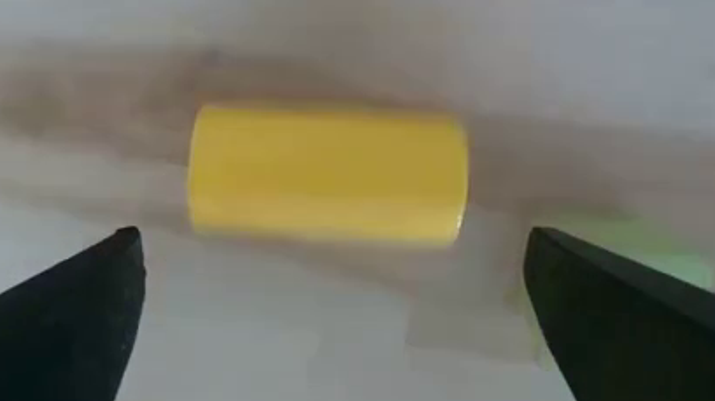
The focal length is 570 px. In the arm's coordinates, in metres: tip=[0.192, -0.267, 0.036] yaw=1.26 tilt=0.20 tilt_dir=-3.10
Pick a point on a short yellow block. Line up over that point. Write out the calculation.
Short yellow block: pixel (328, 172)
Spot straight below the gripper: (336, 229)
Error right in the image ≈ -0.002 m
Error up in the image ≈ 0.013 m
Image right, in the arm's axes = (cos(yaw), sin(yaw)) = (cos(1.26), sin(1.26)) = (0.306, 0.952)
Image up, in the arm's axes = (-sin(yaw), cos(yaw)) = (-0.952, 0.306)
Move = error right × image right + error up × image up = -0.002 × (0.306, 0.952) + 0.013 × (-0.952, 0.306) = (-0.013, 0.002) m
Target = tip + move = (0.192, -0.267) + (-0.013, 0.002) = (0.179, -0.265) m
Length of the move = √((-0.013)² + 0.002²) = 0.013 m
Lined up to begin with (within 0.02 m)? 0.013 < 0.02, so yes
